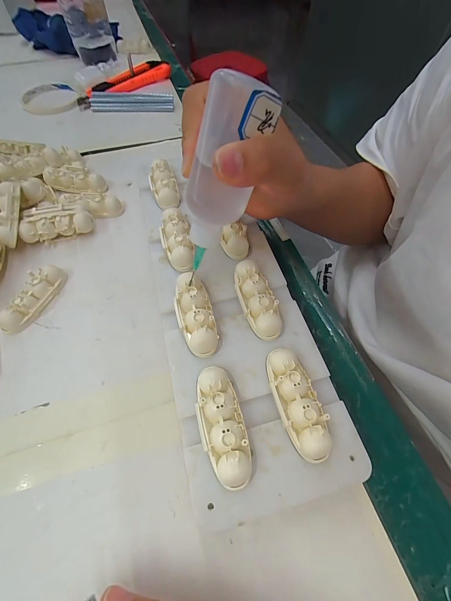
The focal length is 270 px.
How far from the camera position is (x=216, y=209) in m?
0.160

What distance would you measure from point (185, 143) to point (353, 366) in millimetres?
186

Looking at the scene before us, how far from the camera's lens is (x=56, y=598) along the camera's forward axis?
5.25 inches

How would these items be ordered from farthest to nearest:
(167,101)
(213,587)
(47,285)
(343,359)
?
1. (167,101)
2. (47,285)
3. (343,359)
4. (213,587)

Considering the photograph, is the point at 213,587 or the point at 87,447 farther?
the point at 87,447

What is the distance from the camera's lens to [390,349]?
9.03 inches

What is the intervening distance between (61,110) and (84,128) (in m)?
0.066

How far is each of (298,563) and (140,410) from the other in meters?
0.122

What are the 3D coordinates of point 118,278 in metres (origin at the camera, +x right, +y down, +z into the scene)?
(-0.095, -0.019, 0.236)

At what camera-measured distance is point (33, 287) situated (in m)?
0.215

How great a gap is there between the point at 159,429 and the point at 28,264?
0.192 m

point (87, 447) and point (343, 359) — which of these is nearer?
point (87, 447)

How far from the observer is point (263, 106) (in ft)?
0.411

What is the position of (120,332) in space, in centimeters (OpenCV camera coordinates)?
(-8.3, 2.5, 21.0)

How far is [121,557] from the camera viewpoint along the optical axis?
0.460 ft

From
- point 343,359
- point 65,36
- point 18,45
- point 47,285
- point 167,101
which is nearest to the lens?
point 343,359

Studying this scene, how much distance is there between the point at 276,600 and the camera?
0.132m

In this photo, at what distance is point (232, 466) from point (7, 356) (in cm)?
18.2

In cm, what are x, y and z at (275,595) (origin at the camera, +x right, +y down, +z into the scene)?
(2.5, 14.8, 13.3)

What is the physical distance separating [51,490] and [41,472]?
0.013m

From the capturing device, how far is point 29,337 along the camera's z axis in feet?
0.676

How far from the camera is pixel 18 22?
463 millimetres

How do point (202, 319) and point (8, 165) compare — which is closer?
point (202, 319)
